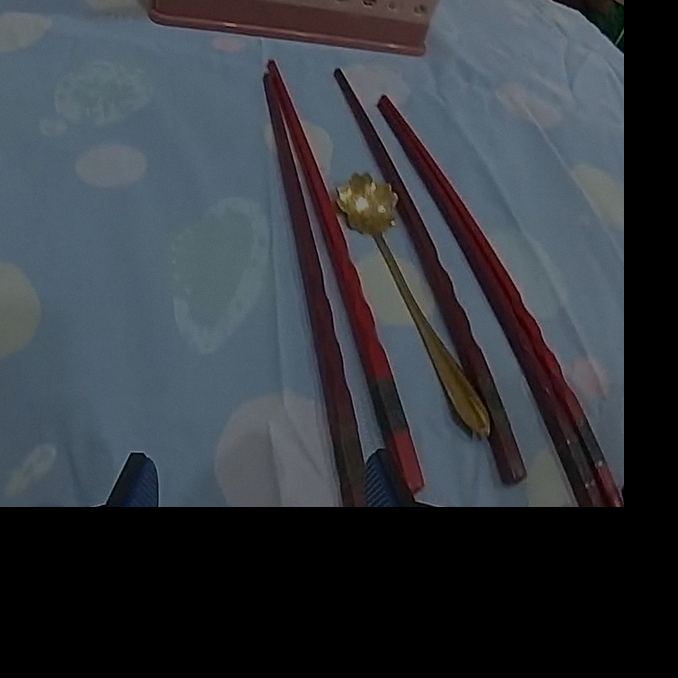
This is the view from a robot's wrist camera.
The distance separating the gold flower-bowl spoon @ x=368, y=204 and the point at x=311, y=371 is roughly 3.2 inches.
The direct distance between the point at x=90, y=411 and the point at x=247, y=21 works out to 10.0 inches.
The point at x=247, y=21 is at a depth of 12.5 inches.
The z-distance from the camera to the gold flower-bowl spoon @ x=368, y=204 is 9.1 inches.
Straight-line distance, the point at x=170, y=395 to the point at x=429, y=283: 4.4 inches.
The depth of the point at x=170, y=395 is 6.4 inches.
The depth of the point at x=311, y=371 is 7.1 inches.
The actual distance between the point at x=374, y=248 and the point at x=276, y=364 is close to 2.8 inches.
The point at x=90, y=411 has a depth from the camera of 6.0 inches.
